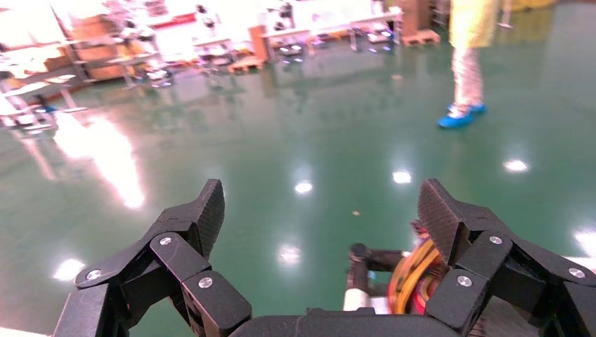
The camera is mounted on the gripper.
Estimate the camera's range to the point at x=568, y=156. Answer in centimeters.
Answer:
Around 209 cm
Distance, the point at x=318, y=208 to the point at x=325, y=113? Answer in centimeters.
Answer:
Around 184 cm
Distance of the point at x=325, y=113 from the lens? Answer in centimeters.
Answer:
Around 362 cm
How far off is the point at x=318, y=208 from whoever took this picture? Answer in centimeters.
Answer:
Around 205 cm
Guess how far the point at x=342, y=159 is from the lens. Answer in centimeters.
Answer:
Around 259 cm
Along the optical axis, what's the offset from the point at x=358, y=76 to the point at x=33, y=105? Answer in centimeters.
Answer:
Around 73 cm
